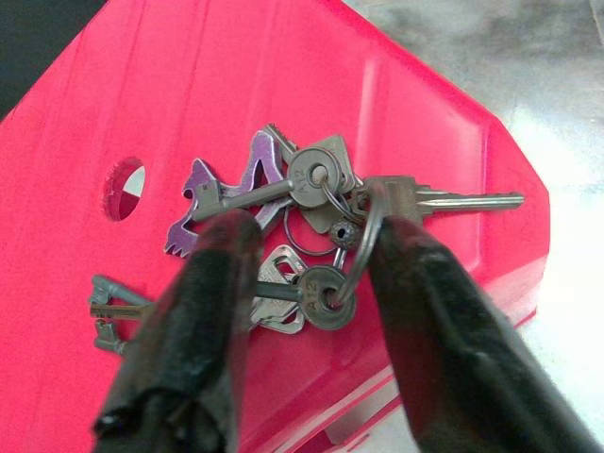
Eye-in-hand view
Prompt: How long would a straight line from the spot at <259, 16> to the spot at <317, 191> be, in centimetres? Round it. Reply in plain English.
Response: In the real scene, the spot at <259, 16> and the spot at <317, 191> are separated by 9 cm, point to point.

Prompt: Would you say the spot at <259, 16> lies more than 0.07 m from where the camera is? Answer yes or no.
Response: Yes

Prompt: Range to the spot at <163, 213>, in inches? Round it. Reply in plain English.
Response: The spot at <163, 213> has a depth from the camera of 6 in.

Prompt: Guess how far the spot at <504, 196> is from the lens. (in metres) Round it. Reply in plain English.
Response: The depth of the spot at <504, 196> is 0.11 m.

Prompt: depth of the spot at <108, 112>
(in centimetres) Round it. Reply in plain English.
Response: The camera is separated from the spot at <108, 112> by 19 cm.

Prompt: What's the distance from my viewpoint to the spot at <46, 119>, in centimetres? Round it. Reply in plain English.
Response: The spot at <46, 119> has a depth from the camera of 22 cm.

